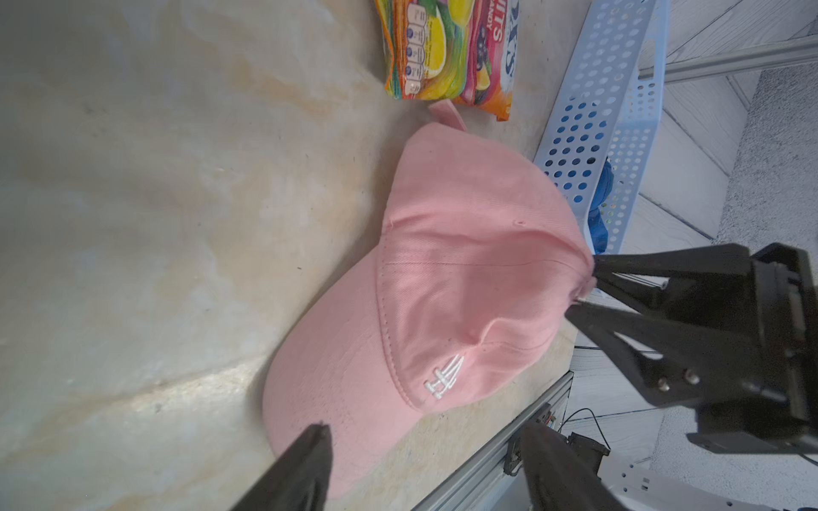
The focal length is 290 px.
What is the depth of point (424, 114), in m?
0.21
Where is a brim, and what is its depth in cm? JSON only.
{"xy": [330, 384], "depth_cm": 16.8}
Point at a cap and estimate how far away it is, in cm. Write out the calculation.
Pixel: (444, 311)
Edge pixels: (349, 270), (505, 383)
Size in pixels = sqrt((505 - 349)**2 + (383 - 270)**2) = 193 px
True size ~ 12.5 cm
Depth = focal length * true size / size in pixels = 290 * 12.5 / 193 = 18.8 cm
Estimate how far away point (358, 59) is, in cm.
16.2
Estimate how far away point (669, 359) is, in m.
0.14
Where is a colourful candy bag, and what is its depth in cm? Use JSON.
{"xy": [450, 41], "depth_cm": 17.5}
